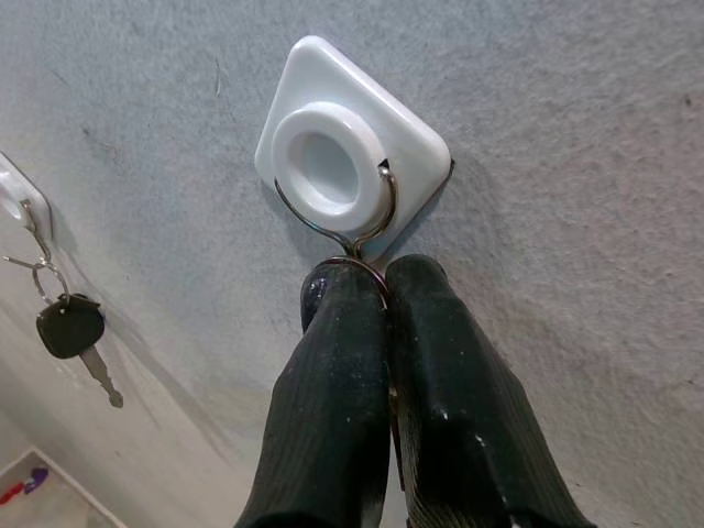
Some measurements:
How far is pixel column 406, row 483 located from pixel column 409, row 329 in cm?
About 2.6 centimeters
Quick one: depth of pixel column 372, row 218 in cm?
About 9.3 centimeters
how far between pixel column 332, row 56 and pixel column 377, row 193
Report lengths in cm.
About 2.8 centimeters
By what amount is pixel column 375, row 295 deeper than pixel column 406, row 483 in cm?
About 2.4 centimeters
What distance separates pixel column 377, row 193 from the camera in cm?
About 8.9 centimeters
Depth estimate for pixel column 436, row 52, please. Report lengths in cm.
About 7.7 centimeters
What's the 3D distance pixel column 372, row 218 to pixel column 436, row 52 in cm?
About 3.4 centimeters
